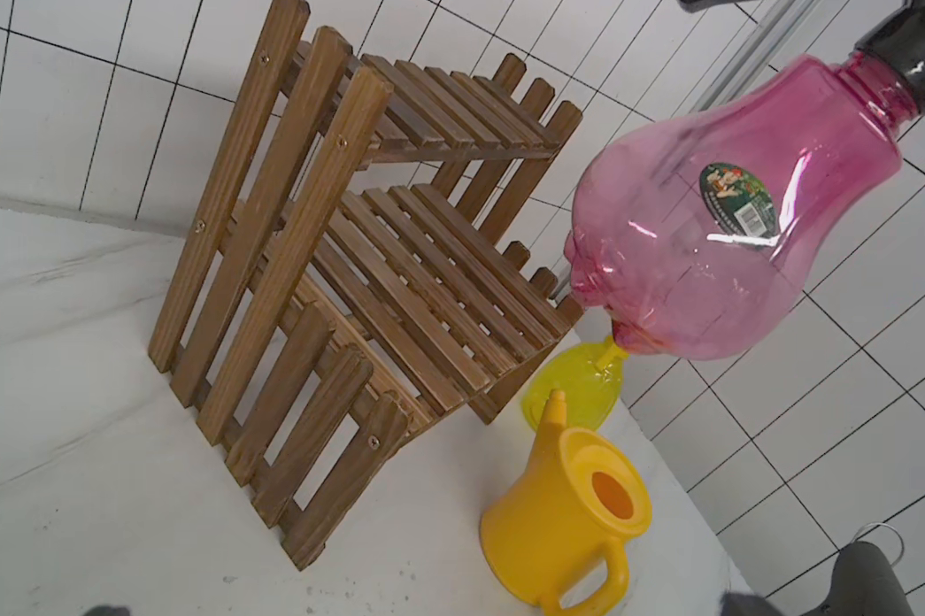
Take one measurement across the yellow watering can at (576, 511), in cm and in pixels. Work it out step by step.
Physical span ~ 14.1 cm
Opposite edges: (526, 602), (614, 446)
Span in pixels = sqrt((614 - 526)**2 + (602 - 446)**2) = 179 px
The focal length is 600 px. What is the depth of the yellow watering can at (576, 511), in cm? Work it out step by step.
Distance = focal length * physical span / span in pixels = 600 * 14.1 / 179 = 47.3 cm
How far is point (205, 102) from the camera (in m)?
0.55
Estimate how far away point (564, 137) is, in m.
0.54
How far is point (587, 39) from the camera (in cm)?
71.4
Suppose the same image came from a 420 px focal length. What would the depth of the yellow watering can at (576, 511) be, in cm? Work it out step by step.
Distance = focal length * physical span / span in pixels = 420 * 14.1 / 179 = 33.1 cm
